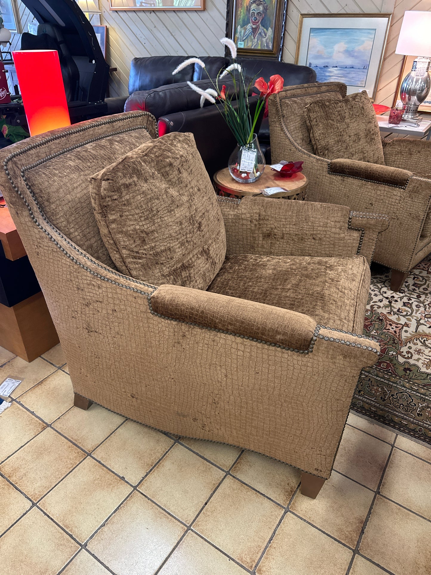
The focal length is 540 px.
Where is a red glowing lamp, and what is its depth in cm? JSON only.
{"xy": [42, 89], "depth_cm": 212.3}
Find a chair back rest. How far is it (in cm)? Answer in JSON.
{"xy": [298, 104], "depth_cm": 287.6}
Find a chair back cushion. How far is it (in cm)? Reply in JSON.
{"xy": [161, 214], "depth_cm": 177.3}
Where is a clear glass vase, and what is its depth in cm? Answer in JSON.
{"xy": [247, 162], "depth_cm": 253.3}
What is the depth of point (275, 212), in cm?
218.4
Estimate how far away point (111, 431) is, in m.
2.004
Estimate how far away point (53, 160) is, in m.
1.702
